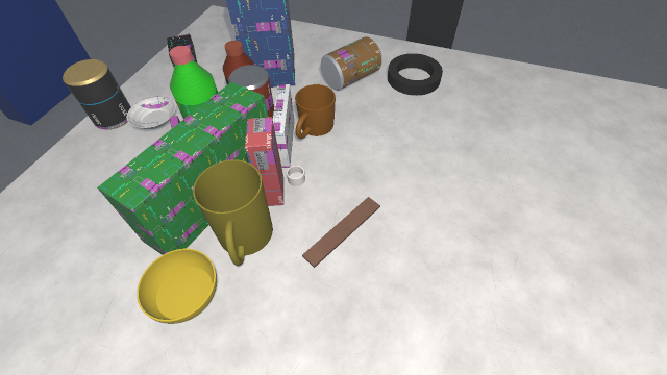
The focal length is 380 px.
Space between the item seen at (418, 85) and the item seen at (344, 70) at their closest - 0.016 meters
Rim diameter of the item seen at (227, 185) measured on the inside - 0.084 meters
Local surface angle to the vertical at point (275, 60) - 0°
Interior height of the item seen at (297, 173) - 0.015 meters
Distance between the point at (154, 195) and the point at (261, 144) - 0.145 meters
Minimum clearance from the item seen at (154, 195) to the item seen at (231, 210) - 0.012 meters
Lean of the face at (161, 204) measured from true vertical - 0°
